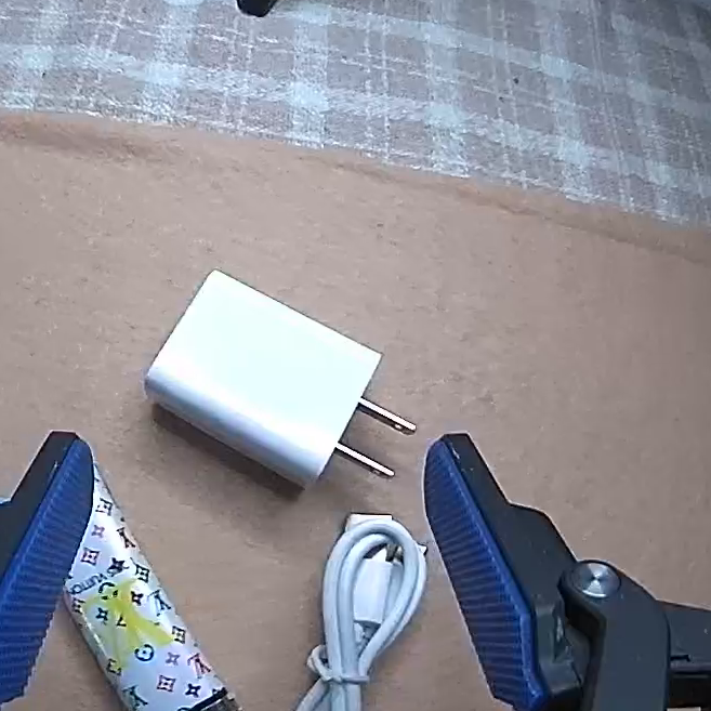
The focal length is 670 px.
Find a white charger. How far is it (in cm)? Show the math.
Position in the image: (244, 368)
Endpoints: (252, 459), (321, 323)
Span in pixels = √((321 - 252)² + (459 - 323)²) = 153 px
Physical span ≈ 3.6 cm
Depth = focal length × physical span / span in pixels = 670 × 3.6 / 153 = 15.8 cm
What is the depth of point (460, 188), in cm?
20.4
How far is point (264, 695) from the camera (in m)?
0.142
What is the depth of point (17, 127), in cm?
20.4
